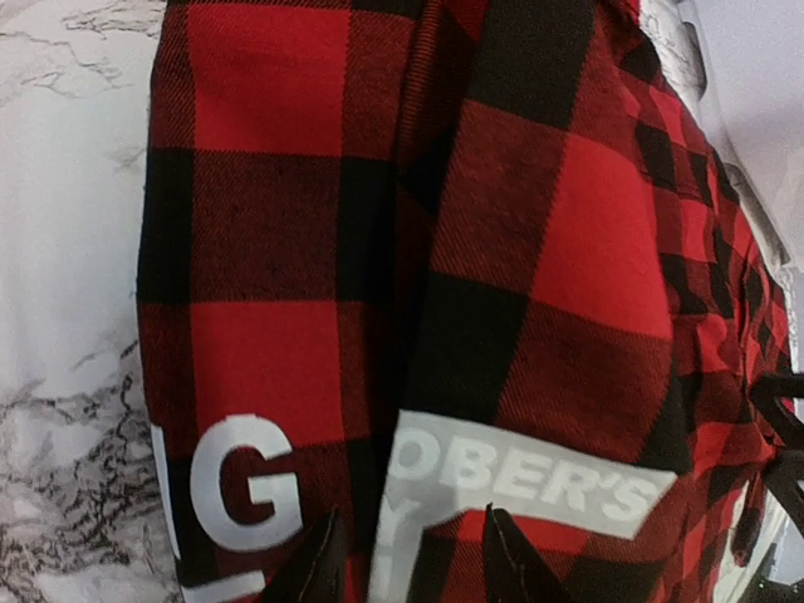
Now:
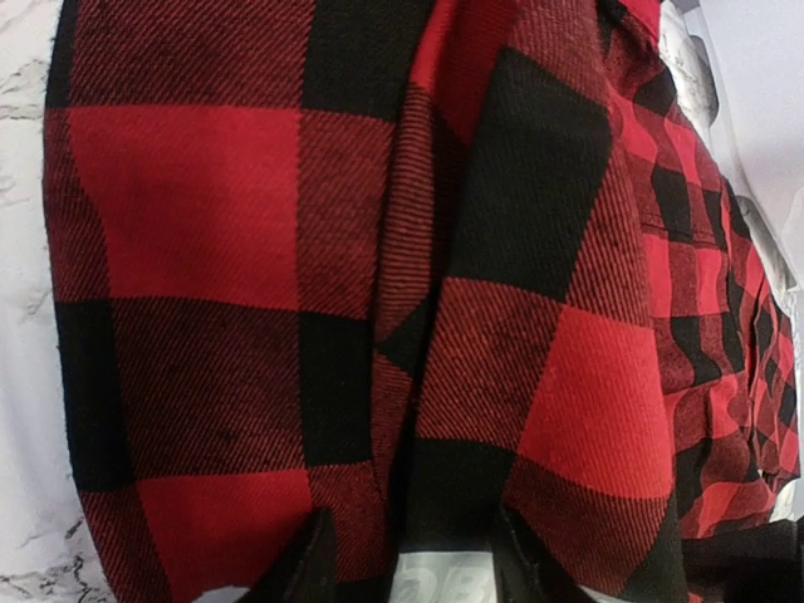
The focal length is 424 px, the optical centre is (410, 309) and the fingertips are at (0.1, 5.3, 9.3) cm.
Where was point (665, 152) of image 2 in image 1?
[648, 112]
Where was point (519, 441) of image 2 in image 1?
[532, 282]
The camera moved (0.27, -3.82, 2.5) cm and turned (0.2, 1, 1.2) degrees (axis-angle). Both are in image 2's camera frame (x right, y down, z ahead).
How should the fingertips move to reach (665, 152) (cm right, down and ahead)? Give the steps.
Same point in image 1: (648, 112)
Lens distortion: too large to triangulate
Depth ≈ 18.9 cm
Right of the camera ≈ 13.7 cm
Down from the camera ≈ -8.5 cm
Offset = (right, down, depth) - fingertips = (13.7, -8.5, 18.9) - (0.1, 5.3, 9.3) = (13.6, -13.8, 9.6) cm
Between the fingers? no
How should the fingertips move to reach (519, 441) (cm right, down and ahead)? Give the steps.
Same point in image 1: (532, 282)
Lens distortion: small
With the camera's turn undone = (532, 282) rotated by (-0.2, -1, -1.2) degrees = (523, 281)
Shift in y = 281 - 441 = -160 px
Pixels from centre = 281 - 309 = -28 px
Depth = (focal length * move down - pixels from centre * move ahead) / shift = (424 * (-3.82) - (-28) * 2.5) / (-160) = (-1619.68 - (-70)) / (-160) = -1549.68 / (-160) = 9.7 cm
Right of the camera ≈ 2.6 cm
Down from the camera ≈ 3.2 cm
Offset = (right, down, depth) - fingertips = (2.6, 3.2, 9.7) - (0.1, 5.3, 9.3) = (2.5, -2.1, 0.4) cm
Between the fingers? maybe
